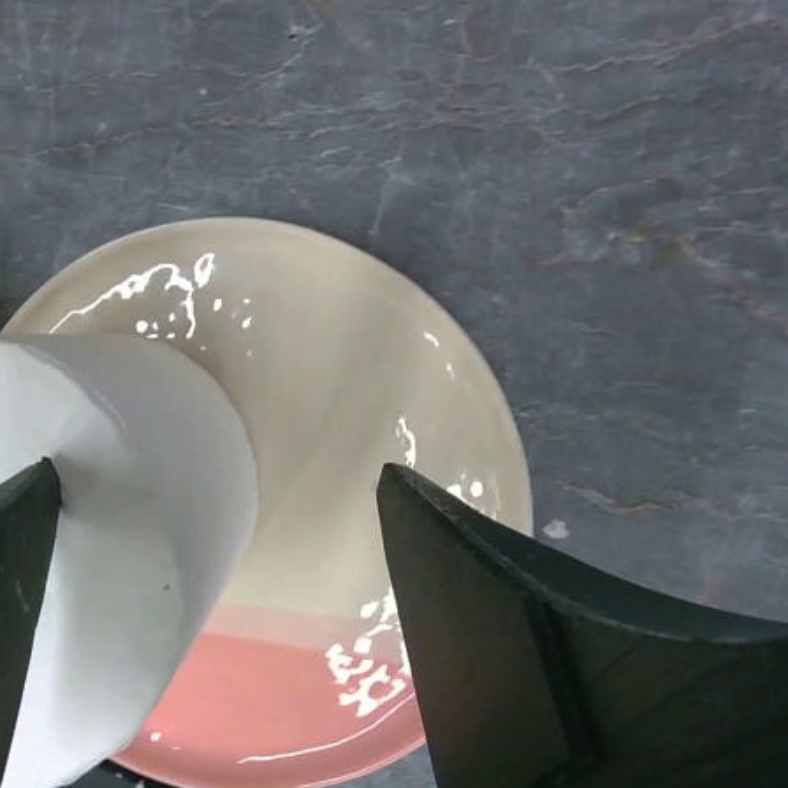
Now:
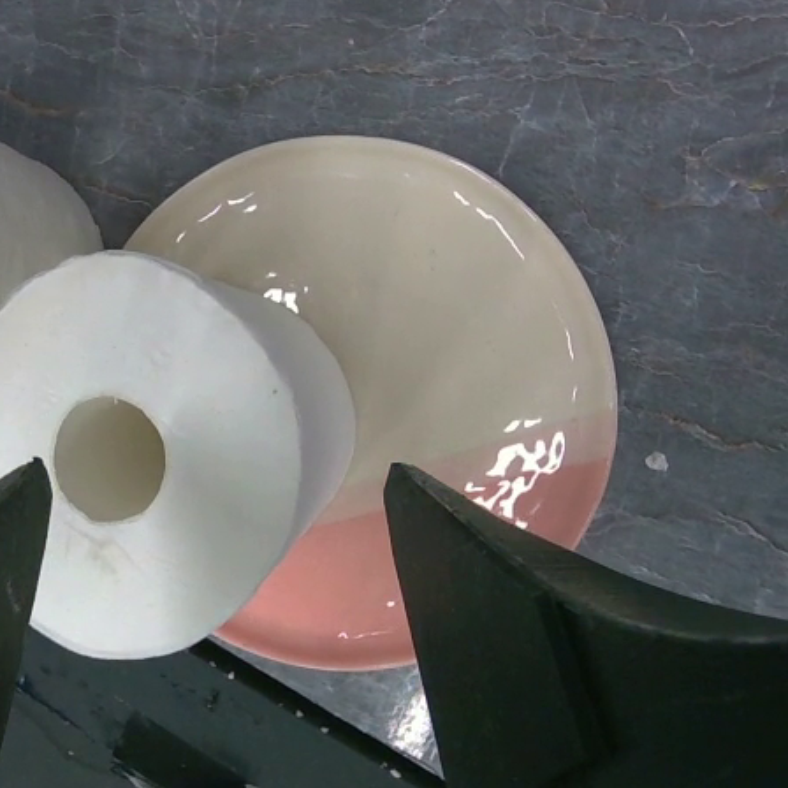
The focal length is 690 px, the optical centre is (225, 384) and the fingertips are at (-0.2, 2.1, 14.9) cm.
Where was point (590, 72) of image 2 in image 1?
[459, 121]
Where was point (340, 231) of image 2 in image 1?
[214, 308]
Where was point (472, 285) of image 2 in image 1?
[358, 361]
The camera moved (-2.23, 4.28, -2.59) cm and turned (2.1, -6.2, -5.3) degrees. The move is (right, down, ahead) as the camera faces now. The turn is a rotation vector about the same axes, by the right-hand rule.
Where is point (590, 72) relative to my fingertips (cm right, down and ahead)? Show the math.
Match in image 1: (459, 121)
Lens distortion: small
Corrected for the turn = (459, 121) rotated by (-2.1, 6.2, 5.3) degrees = (565, 165)
Disparity in y = 165 - 72 = 93 px
Pixels from centre = 165 - 384 = -219 px
Depth = (focal length * move down - pixels from centre * move ahead) / disparity = (690 * 4.28 - (-219) * (-2.59)) / 93 = (2953.2 - 567.21) / 93 = 2385.99 / 93 = 25.7 cm
Right of the camera ~ 13.8 cm
Down from the camera ~ -11.7 cm
From the fingertips = (right, down, depth) - fingertips = (13.8, -11.7, 25.7) - (-0.2, 2.1, 14.9) = (14.0, -13.8, 10.8) cm
If I closed now, would that point be between the fingertips? no
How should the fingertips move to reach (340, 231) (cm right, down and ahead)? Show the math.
Match in image 1: (214, 308)
Lens distortion: small
Corrected for the turn = (214, 308) rotated by (-2.1, 6.2, 5.3) degrees = (295, 336)
Disparity in y = 336 - 231 = 105 px
Pixels from centre = 336 - 384 = -48 px
Depth = (focal length * move down - pixels from centre * move ahead) / disparity = (690 * 4.28 - (-48) * (-2.59)) / 105 = (2953.2 - 124.32) / 105 = 2828.88 / 105 = 26.9 cm
Right of the camera = (x - centre x) * depth / focal length = (340 - 225) * 26.9 / 690 = 4.5 cm
Down from the camera = (y - centre y) * depth / focal length = (231 - 384) * 26.9 / 690 = -6.0 cm
From the fingertips = (right, down, depth) - fingertips = (4.5, -6.0, 26.9) - (-0.2, 2.1, 14.9) = (4.7, -8.1, 12.0) cm
If I closed now, would that point be between the fingertips? no
